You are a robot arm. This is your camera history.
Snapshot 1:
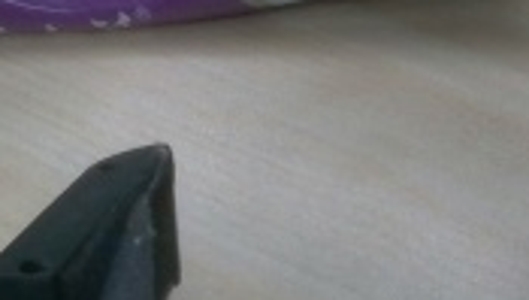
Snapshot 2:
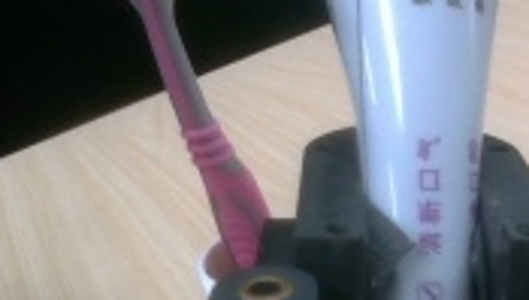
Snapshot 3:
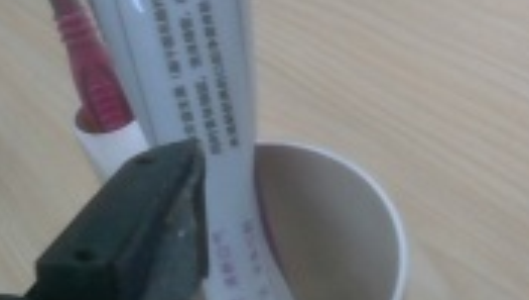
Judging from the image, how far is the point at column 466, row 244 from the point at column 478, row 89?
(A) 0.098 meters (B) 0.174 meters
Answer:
(A) 0.098 meters
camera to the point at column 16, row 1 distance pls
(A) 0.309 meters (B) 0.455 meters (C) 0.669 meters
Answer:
(B) 0.455 meters
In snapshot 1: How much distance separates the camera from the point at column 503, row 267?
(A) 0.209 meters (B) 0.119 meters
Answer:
(B) 0.119 meters
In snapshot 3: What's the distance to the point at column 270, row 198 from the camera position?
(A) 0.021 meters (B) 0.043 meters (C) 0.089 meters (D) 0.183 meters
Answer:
(D) 0.183 meters
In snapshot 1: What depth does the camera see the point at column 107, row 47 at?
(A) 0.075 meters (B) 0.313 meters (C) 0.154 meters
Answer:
(C) 0.154 meters
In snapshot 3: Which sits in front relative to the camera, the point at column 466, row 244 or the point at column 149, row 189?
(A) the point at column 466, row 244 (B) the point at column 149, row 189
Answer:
(B) the point at column 149, row 189
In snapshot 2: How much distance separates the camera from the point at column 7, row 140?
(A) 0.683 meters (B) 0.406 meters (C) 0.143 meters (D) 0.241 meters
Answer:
(A) 0.683 meters
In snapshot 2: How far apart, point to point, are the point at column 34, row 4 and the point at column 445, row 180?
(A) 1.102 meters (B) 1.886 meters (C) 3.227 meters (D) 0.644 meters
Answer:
(D) 0.644 meters
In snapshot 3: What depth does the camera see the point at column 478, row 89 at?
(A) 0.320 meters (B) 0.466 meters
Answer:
(A) 0.320 meters
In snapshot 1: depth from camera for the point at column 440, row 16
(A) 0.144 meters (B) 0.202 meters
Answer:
(A) 0.144 meters
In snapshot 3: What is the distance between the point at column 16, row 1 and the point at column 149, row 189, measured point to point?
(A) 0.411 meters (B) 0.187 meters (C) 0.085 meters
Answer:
(A) 0.411 meters
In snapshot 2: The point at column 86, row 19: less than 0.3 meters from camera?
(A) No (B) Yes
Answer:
(A) No
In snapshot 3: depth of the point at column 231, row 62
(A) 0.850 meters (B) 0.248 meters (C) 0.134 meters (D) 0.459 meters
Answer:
(C) 0.134 meters
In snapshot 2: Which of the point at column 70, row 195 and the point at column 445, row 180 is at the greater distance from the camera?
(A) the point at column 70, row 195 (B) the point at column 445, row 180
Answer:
(A) the point at column 70, row 195
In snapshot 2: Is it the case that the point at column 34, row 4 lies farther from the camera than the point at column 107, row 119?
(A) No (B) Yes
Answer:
(B) Yes
